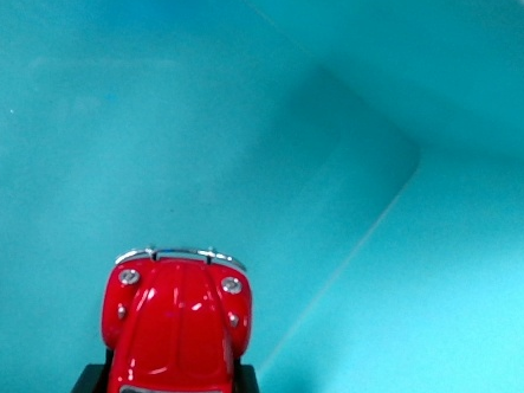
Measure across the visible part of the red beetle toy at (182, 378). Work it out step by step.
Physical span ≈ 3.4 cm
Opposite edges: (109, 376), (232, 380)
Span in the image = √((232 - 109)² + (380 - 376)²) = 123 px
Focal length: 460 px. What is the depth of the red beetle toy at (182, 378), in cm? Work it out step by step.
Depth = focal length × physical span / span in the image = 460 × 3.4 / 123 = 12.7 cm
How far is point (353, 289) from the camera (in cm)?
22.1
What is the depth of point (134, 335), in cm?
13.0
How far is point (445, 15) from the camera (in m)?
0.130
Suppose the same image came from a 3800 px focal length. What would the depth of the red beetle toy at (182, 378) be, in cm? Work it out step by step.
Depth = focal length × physical span / span in the image = 3800 × 3.4 / 123 = 105.0 cm
